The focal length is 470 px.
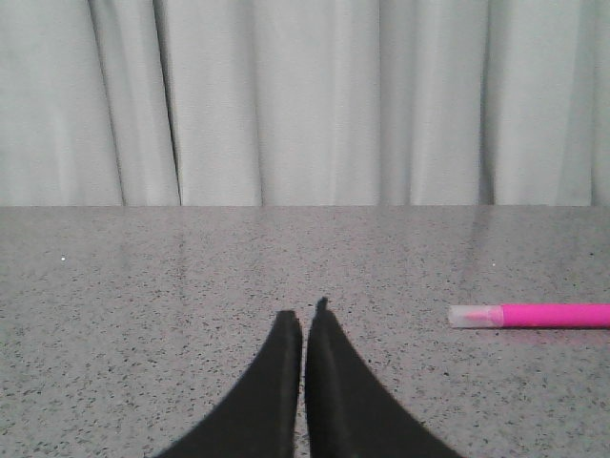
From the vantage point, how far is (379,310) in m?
0.359

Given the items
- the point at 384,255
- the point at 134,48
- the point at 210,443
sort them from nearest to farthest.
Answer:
the point at 210,443 < the point at 384,255 < the point at 134,48

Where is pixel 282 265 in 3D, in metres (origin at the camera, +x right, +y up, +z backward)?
(-0.021, -0.052, -0.437)

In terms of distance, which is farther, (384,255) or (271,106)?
(271,106)

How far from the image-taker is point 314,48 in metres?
0.585

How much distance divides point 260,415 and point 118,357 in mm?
266

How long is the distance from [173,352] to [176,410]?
0.056 metres

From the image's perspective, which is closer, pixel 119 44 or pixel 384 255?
pixel 384 255

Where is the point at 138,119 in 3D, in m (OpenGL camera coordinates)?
(-0.210, 0.114, -0.595)

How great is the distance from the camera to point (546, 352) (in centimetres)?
30.8

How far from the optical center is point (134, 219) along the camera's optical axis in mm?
571

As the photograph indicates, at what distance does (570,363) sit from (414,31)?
427 mm

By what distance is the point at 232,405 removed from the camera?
73mm

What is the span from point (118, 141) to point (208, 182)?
0.127 meters

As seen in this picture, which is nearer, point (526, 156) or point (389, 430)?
point (389, 430)

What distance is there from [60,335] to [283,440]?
0.318 metres

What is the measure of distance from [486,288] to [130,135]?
1.517 ft

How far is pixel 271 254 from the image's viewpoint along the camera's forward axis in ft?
1.524

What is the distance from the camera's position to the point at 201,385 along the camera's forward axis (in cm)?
27.5

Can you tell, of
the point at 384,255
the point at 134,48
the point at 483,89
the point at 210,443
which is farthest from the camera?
the point at 483,89

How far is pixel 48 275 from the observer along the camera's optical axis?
0.425m

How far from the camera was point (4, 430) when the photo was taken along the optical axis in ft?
0.797

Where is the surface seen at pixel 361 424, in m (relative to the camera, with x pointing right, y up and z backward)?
(0.008, -0.031, -0.069)
